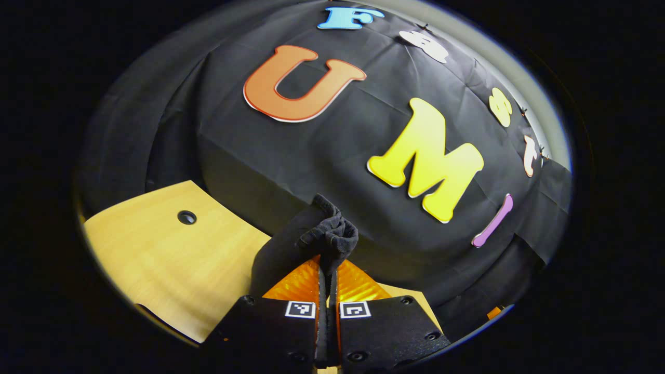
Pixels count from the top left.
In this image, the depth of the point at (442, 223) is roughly 423 millimetres.
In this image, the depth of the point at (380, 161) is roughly 382 millimetres.
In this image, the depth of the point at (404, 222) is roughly 421 millimetres.
